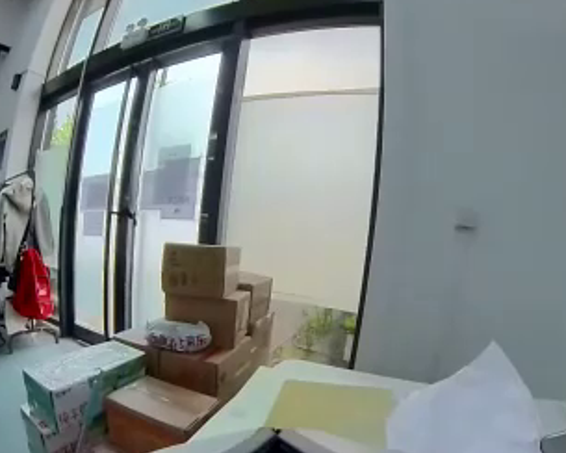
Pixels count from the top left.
**How much larger is the depth of the spot at x=25, y=229 than that of the spot at x=485, y=258?**
0.84 m

**Say whether the spot at x=17, y=236 sits closer to the lens than the spot at x=453, y=82 does. True or false?**
false

**Please estimate how far the spot at x=288, y=34 lies from the spot at x=485, y=258.**
1.77 m

**Can you tell me whether the spot at x=125, y=335 or the spot at x=288, y=34 is closer to the camera?**
the spot at x=125, y=335

**What's the z-distance of the spot at x=307, y=86 from the camera?**
1.69 m

